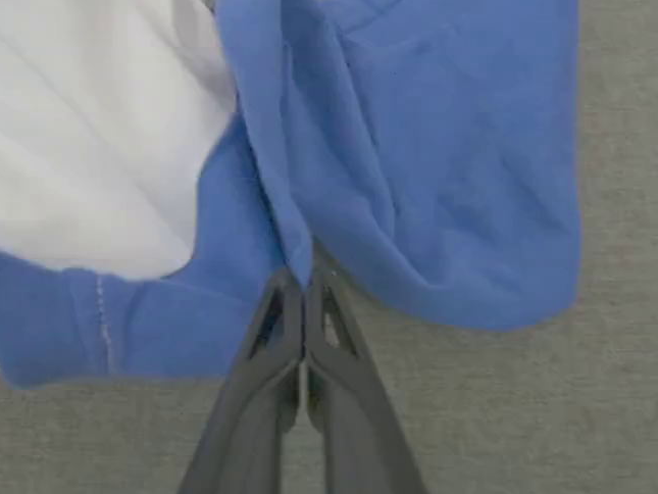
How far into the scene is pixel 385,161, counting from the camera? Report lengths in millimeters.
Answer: The depth is 193 millimeters.
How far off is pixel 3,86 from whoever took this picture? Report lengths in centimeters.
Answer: Roughly 18.5 centimeters from the viewpoint.
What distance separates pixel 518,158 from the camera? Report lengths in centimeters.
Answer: Roughly 19.6 centimeters.
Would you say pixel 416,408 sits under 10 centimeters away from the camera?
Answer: no
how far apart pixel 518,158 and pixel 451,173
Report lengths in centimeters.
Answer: They're about 2.7 centimeters apart.
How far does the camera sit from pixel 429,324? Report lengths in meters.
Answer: Pixel 429,324 sits about 0.179 meters away.
